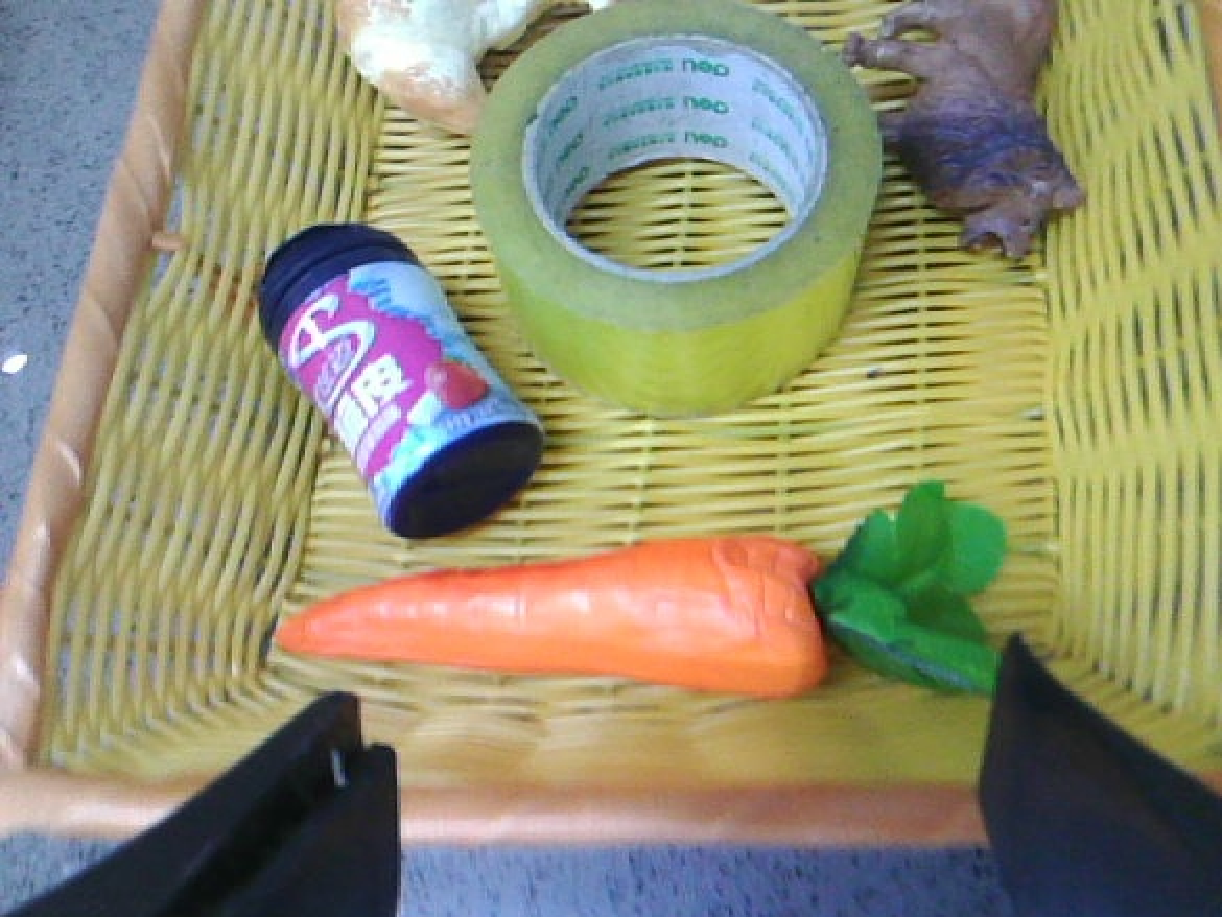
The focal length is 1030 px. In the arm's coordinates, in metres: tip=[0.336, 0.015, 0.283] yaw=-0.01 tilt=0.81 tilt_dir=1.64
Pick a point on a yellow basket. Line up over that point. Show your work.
Yellow basket: at (1101, 387)
Where the gripper would land: (730, 848)
Offset right in the image ~ 0.102 m
Offset up in the image ~ 0.118 m
Image right, in the arm's axes = (cos(yaw), sin(yaw)) = (cos(-0.01), sin(-0.01)) = (1.000, -0.010)
Image up, in the arm's axes = (-sin(yaw), cos(yaw)) = (0.010, 1.000)
Move = offset right * image right + offset up * image up = 0.102 * (1.000, -0.010) + 0.118 * (0.010, 1.000) = (0.103, 0.117) m
New position = tip + move = (0.336, 0.015) + (0.103, 0.117) = (0.439, 0.132) m
Length of the move = sqrt(0.103**2 + 0.117**2) = 0.156 m
Lined up to begin with (within 0.02 m)? 0.156 >= 0.02, so no
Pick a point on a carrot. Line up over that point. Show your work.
Carrot: at (713, 615)
Where the gripper would land: (730, 848)
Offset right in the image ~ -0.003 m
Offset up in the image ~ 0.052 m
Image right, in the arm's axes = (cos(yaw), sin(yaw)) = (cos(-0.01), sin(-0.01)) = (1.000, -0.010)
Image up, in the arm's axes = (-sin(yaw), cos(yaw)) = (0.010, 1.000)
Move = offset right * image right + offset up * image up = -0.003 * (1.000, -0.010) + 0.052 * (0.010, 1.000) = (-0.002, 0.052) m
New position = tip + move = (0.336, 0.015) + (-0.002, 0.052) = (0.334, 0.067) m
Length of the move = sqrt((-0.002)**2 + 0.052**2) = 0.052 m
Lined up to begin with (within 0.02 m)? 0.052 >= 0.02, so no
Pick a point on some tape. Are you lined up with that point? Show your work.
Tape: at (638, 82)
Where the gripper would land: (730, 848)
Offset right in the image ~ -0.019 m
Offset up in the image ~ 0.218 m
Image right, in the arm's axes = (cos(yaw), sin(yaw)) = (cos(-0.01), sin(-0.01)) = (1.000, -0.010)
Image up, in the arm's axes = (-sin(yaw), cos(yaw)) = (0.010, 1.000)
Move = offset right * image right + offset up * image up = -0.019 * (1.000, -0.010) + 0.218 * (0.010, 1.000) = (-0.017, 0.218) m
New position = tip + move = (0.336, 0.015) + (-0.017, 0.218) = (0.319, 0.233) m
Length of the move = sqrt((-0.017)**2 + 0.218**2) = 0.219 m
Lined up (within 0.02 m)? 0.219 >= 0.02, so no
